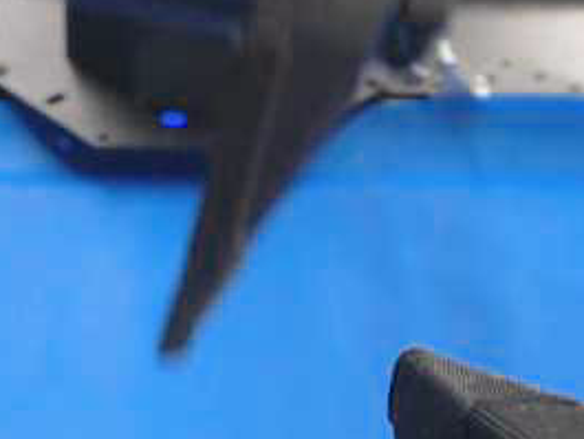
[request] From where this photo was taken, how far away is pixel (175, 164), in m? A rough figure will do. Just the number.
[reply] 0.67
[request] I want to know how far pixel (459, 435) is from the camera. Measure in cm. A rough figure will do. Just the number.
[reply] 14
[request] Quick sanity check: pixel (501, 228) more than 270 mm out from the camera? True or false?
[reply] true
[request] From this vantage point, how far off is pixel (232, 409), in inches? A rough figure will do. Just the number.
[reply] 22
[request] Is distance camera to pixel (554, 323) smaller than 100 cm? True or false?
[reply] true
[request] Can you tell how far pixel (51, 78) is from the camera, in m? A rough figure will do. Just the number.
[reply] 0.69
